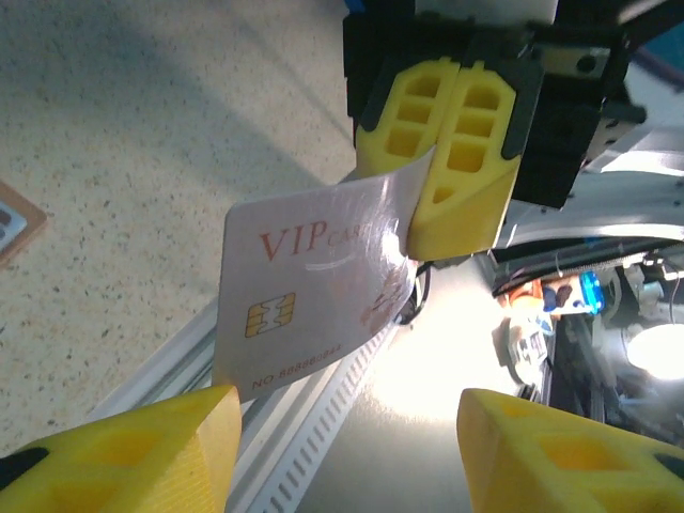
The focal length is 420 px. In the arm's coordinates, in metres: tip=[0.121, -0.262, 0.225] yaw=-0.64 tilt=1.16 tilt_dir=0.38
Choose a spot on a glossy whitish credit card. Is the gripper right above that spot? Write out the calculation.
Glossy whitish credit card: at (309, 290)
Spot straight below the gripper: (43, 424)
Error right in the picture ≈ -0.015 m (measured parallel to the ground, though from here the point appears right of the landing spot)
Error up in the picture ≈ 0.024 m
Picture right, in the arm's axes = (cos(yaw), sin(yaw)) = (cos(-0.64), sin(-0.64)) = (0.802, -0.597)
Picture up, in the arm's axes = (-sin(yaw), cos(yaw)) = (0.597, 0.802)
Move = error right · picture right + error up · picture up = -0.015 · (0.802, -0.597) + 0.024 · (0.597, 0.802) = (0.002, 0.028) m
New position = tip + move = (0.121, -0.262) + (0.002, 0.028) = (0.123, -0.234) m
Distance to move = √(0.002² + 0.028²) = 0.028 m
Lined up (within 0.02 m)? 0.028 ≥ 0.02, so no
